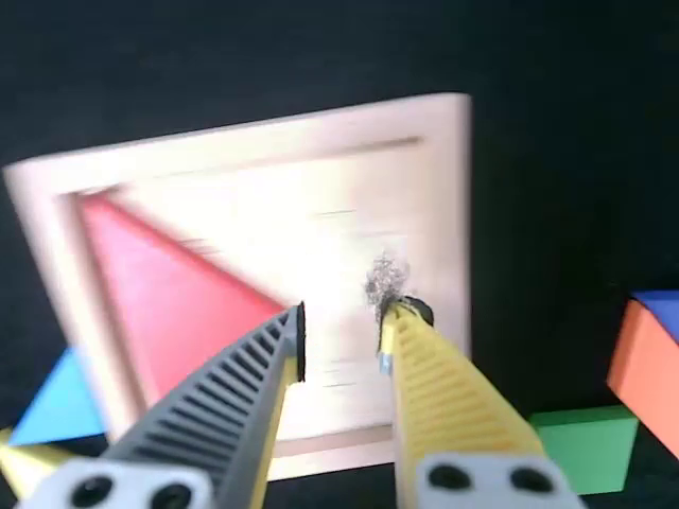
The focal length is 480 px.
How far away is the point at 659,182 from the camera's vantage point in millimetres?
134

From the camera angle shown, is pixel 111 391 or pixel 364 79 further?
pixel 111 391

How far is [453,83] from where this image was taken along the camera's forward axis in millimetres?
124

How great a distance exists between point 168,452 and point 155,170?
0.076 m

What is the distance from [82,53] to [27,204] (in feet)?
0.146

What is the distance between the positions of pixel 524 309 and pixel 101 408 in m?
0.139

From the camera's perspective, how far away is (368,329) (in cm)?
15.1

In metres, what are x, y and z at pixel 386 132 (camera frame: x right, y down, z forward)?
(0.015, -0.030, 0.126)

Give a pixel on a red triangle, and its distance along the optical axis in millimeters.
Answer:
(159, 286), 142 millimeters

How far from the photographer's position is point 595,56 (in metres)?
0.122

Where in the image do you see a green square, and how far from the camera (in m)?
[590, 445], 0.169 m

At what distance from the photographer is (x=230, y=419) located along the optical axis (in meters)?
0.087

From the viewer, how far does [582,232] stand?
141 millimetres

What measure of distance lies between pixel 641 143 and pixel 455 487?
4.21 inches

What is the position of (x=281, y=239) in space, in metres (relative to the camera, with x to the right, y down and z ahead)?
(-0.013, -0.003, 0.139)

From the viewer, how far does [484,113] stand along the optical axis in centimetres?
12.7

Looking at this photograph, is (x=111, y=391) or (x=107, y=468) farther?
(x=111, y=391)

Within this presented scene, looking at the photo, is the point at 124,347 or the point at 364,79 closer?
the point at 364,79

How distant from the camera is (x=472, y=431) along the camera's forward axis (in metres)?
0.086

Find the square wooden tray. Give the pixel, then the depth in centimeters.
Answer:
(435, 203), 13.4 centimeters
